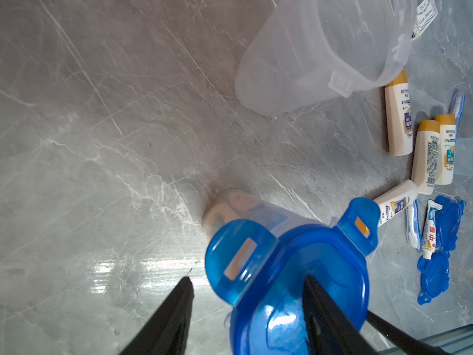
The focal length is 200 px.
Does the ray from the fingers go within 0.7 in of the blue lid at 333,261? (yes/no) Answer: No
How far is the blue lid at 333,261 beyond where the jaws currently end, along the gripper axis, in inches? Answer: 0.4 in
